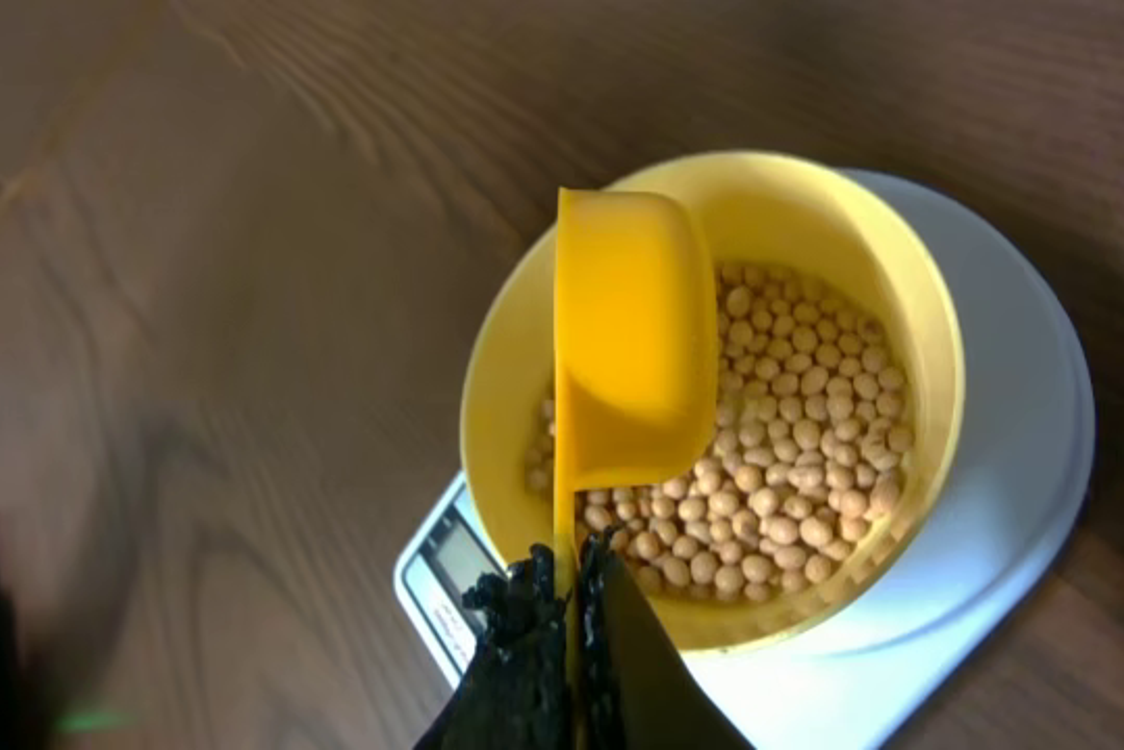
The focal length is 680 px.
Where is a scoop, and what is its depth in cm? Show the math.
Location: (633, 280)
Opposite edges: (556, 392), (714, 392)
Apparent size = 714 - 556 = 158 px
Actual size: about 2.9 cm
Distance = focal length * actual size / apparent size = 680 * 2.9 / 158 = 12.5 cm
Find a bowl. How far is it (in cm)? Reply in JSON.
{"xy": [777, 211], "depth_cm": 17.3}
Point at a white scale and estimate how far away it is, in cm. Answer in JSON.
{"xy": [823, 690], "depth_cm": 17.3}
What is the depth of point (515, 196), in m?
0.325
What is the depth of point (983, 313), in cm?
16.7
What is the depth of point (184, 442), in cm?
39.8
